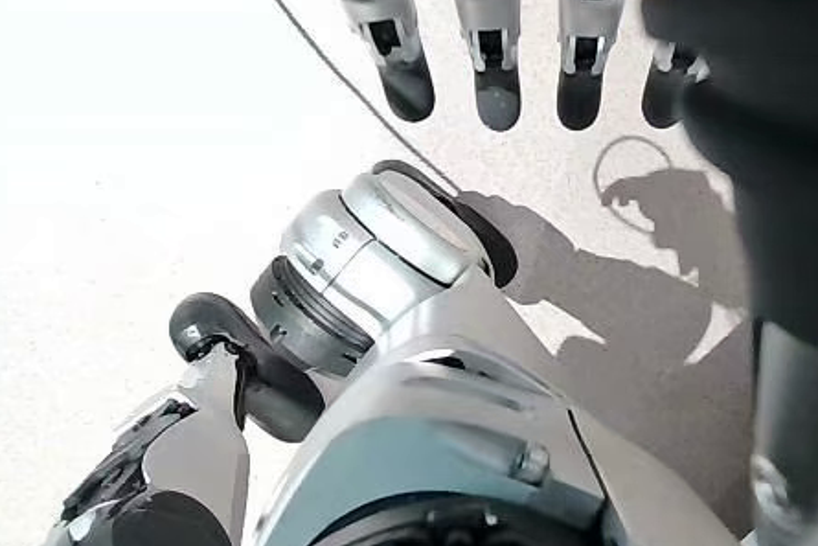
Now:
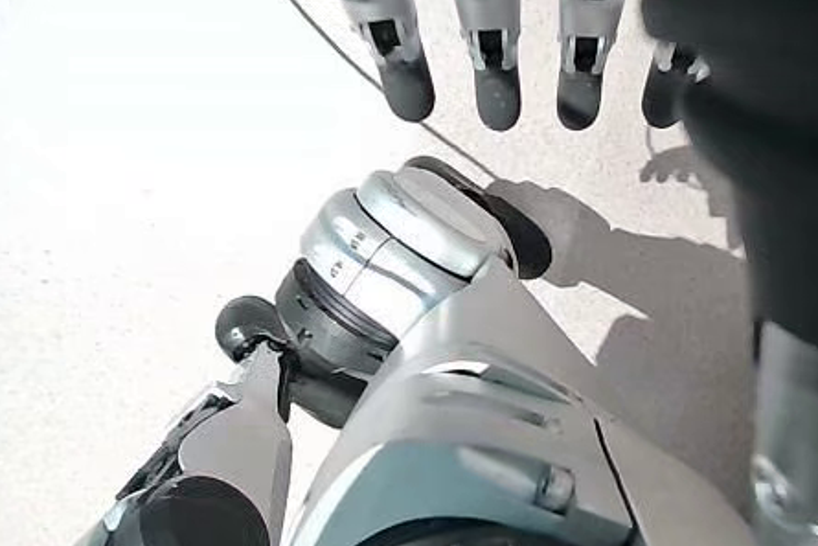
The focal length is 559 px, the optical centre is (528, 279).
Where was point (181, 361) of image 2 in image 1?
[122, 364]
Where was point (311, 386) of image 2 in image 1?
[267, 394]
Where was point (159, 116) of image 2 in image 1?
[117, 106]
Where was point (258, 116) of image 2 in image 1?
[224, 113]
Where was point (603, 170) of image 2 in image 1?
[571, 184]
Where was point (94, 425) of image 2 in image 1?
[22, 430]
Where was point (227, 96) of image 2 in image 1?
[192, 90]
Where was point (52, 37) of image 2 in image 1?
[7, 18]
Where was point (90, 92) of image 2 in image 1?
[44, 77]
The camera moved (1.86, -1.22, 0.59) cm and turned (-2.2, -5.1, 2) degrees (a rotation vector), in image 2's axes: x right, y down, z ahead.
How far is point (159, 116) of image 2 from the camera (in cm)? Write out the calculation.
In image 1: (117, 106)
Lens distortion: too large to triangulate
Estimated depth ≈ 58.3 cm
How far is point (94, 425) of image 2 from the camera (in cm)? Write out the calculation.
In image 1: (22, 430)
Lens distortion: too large to triangulate
Estimated depth ≈ 63.0 cm
